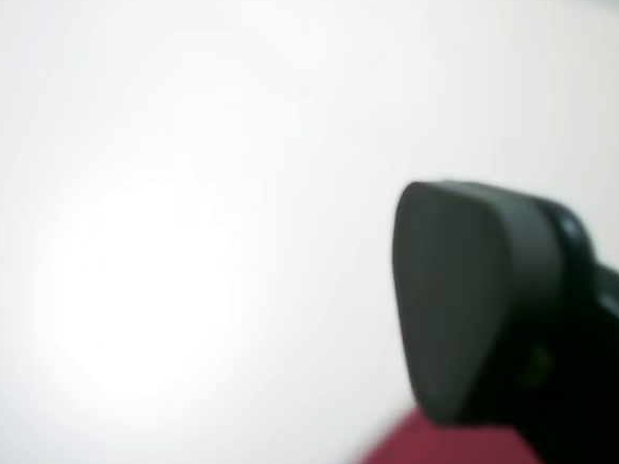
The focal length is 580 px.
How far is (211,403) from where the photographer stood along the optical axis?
239mm

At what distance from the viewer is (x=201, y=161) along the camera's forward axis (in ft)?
1.030

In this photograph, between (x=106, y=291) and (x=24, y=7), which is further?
(x=24, y=7)

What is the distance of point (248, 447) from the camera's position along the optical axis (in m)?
0.235

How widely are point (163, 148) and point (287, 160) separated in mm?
71

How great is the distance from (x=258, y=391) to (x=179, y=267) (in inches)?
2.73

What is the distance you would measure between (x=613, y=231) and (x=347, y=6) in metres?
0.231

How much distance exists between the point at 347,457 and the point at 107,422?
102 mm

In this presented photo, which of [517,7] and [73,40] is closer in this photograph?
[73,40]

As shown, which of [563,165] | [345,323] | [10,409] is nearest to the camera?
[10,409]

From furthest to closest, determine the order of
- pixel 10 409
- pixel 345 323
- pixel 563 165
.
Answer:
pixel 563 165 → pixel 345 323 → pixel 10 409

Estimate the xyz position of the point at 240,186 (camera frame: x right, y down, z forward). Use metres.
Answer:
(-0.038, -0.024, 0.312)

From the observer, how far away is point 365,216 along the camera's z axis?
1.079 feet

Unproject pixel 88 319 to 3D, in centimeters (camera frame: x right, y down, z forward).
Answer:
(-9.7, 3.9, 24.0)

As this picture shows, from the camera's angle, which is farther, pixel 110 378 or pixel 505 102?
pixel 505 102

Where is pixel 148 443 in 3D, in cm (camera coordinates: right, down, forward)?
(-6.4, 8.5, 22.1)

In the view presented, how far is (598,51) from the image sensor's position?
0.509 m

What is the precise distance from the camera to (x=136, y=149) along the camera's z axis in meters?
0.304

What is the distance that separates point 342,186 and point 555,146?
0.536 feet

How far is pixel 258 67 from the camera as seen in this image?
1.225 feet

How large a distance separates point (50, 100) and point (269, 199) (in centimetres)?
13.5

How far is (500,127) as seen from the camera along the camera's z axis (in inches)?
16.28

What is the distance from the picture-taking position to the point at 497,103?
428 mm
